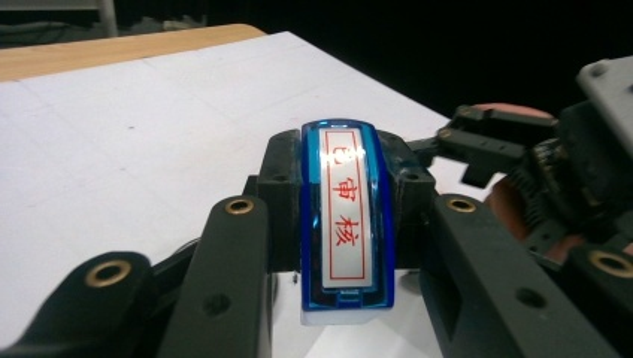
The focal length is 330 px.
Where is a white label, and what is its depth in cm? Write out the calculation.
Location: (345, 233)
Endpoints: (322, 208), (368, 207)
Size in pixels = √((368 - 322)² + (208 - 207)²) = 46 px
Real size ≈ 1.3 cm
Distance = focal length × real size / size in pixels = 330 × 1.3 / 46 = 9.3 cm
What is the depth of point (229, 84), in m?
0.391
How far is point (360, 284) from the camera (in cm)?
8.7
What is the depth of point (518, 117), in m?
0.192
